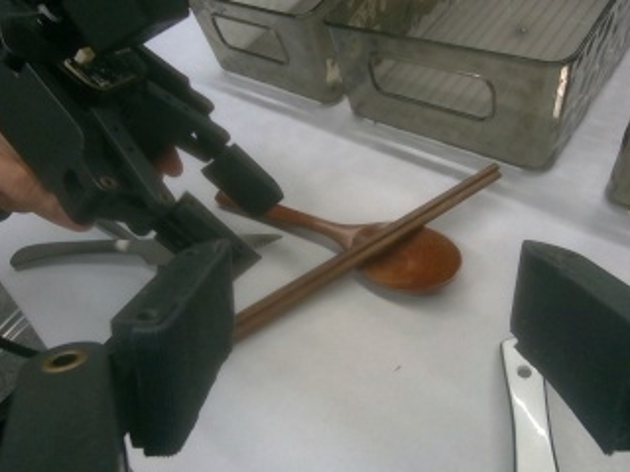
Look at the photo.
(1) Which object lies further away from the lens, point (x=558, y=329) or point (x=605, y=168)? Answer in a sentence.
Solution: The farther one is point (x=605, y=168).
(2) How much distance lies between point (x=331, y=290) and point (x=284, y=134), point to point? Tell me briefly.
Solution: About 15 centimeters.
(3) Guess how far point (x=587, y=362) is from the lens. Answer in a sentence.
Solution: I'd say 7 centimeters.
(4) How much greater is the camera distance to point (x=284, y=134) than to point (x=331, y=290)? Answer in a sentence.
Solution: I'd say 9 centimeters.
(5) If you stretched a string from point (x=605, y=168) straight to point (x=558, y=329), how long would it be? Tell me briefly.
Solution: Best guess: 21 centimeters.
